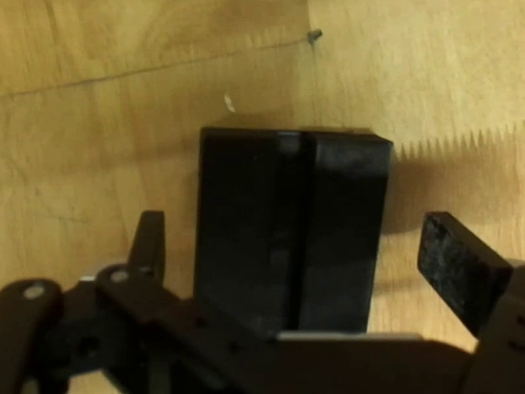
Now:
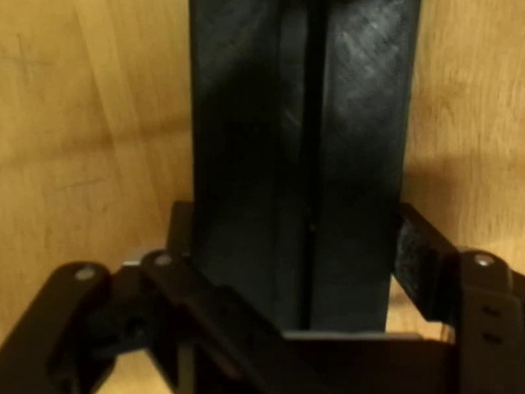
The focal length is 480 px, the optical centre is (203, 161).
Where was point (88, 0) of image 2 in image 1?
[125, 173]
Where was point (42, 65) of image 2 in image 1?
[82, 222]
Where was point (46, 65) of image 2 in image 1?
[85, 222]
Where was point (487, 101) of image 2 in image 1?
hidden
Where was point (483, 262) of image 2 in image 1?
on the gripper
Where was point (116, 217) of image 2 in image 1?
hidden
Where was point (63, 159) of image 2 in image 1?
hidden
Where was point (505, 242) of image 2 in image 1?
hidden
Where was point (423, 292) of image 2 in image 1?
on the gripper
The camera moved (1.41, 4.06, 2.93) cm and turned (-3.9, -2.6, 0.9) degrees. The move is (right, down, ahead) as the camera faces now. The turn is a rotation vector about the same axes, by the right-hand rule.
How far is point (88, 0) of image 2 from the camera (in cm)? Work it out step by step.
Match in image 1: (125, 173)
Lens distortion: small
Without the rotation = (125, 173) rotated by (3.9, 2.6, -0.9) degrees = (147, 141)
Parallax in y = 141 - 0 = 141 px
Pixels from centre = 141 - 161 = -20 px
Depth = (focal length · move down - pixels from centre · move ahead) / parallax = (480 · 4.06 - (-20) · 2.93) / 141 = (1948.8 - (-58.6)) / 141 = 2007.4 / 141 = 14.2 cm
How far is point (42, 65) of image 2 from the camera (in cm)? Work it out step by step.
Match in image 1: (82, 222)
Lens distortion: small
Without the rotation = (82, 222) rotated by (3.9, 2.6, -0.9) degrees = (106, 190)
Parallax in y = 190 - 65 = 125 px
Pixels from centre = 190 - 161 = 29 px
Depth = (focal length · move down - pixels from centre · move ahead) / parallax = (480 · 4.06 - 29 · 2.93) / 125 = (1948.8 - 84.97) / 125 = 1863.83 / 125 = 14.9 cm
